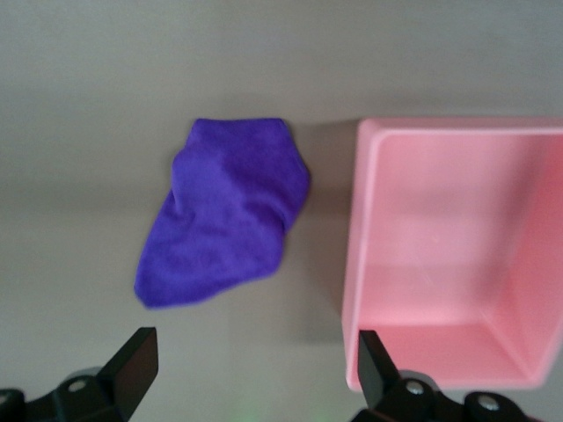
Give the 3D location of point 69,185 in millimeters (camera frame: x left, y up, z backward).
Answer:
(254, 33, -402)

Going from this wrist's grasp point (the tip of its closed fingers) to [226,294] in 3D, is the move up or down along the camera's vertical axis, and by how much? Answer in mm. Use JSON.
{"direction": "down", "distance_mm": 55}

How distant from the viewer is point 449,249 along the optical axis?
0.45 m

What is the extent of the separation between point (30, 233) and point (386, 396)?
48.5cm

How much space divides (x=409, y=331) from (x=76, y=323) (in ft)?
1.61

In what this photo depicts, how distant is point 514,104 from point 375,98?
15.2 centimetres

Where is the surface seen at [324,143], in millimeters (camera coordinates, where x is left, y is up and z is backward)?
(-46, 77, -384)

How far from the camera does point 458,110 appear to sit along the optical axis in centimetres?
36.8

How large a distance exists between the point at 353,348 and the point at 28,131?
443mm

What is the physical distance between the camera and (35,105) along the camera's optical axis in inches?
14.23

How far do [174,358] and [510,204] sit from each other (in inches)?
20.70

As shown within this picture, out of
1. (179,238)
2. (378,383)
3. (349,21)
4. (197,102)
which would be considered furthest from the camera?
(179,238)

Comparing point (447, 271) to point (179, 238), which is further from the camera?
point (447, 271)

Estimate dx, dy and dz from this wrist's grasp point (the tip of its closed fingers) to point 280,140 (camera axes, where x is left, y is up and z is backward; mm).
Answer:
(-7, 139, -209)

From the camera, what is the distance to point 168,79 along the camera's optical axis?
352mm

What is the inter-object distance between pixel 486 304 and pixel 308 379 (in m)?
0.30

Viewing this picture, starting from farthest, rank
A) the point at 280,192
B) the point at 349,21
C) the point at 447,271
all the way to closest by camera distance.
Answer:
the point at 447,271
the point at 280,192
the point at 349,21

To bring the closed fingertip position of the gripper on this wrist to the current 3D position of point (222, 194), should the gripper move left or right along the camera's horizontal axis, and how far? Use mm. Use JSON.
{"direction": "left", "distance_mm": 60}

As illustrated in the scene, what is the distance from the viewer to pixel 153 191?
16.08 inches

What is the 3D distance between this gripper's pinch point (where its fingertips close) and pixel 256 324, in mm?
358

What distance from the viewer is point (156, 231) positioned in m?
0.43

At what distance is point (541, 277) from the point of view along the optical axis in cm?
40.5

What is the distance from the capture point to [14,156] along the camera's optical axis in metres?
0.39

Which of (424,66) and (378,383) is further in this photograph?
(424,66)

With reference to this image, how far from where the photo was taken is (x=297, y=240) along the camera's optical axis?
441 mm

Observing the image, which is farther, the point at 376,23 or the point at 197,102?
the point at 197,102

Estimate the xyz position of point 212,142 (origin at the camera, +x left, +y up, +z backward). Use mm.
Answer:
(76, 74, -362)
